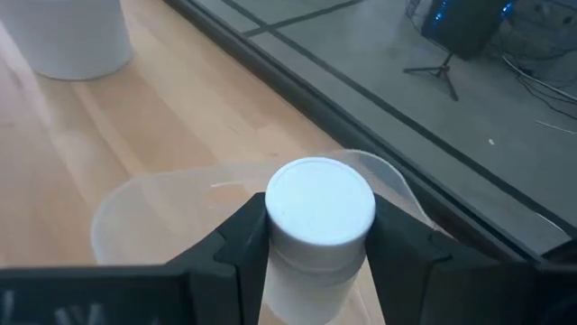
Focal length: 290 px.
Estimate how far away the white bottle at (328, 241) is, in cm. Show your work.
True size ≈ 2.8 cm
Edge pixels: (270, 241), (362, 242)
Size in the image = √((362 - 270)² + (242 - 241)²) = 92 px
Depth = focal length · true size / size in the image = 290 · 2.8 / 92 = 8.8 cm
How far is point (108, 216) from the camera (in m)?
0.195
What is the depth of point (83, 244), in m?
0.182
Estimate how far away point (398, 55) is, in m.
2.248
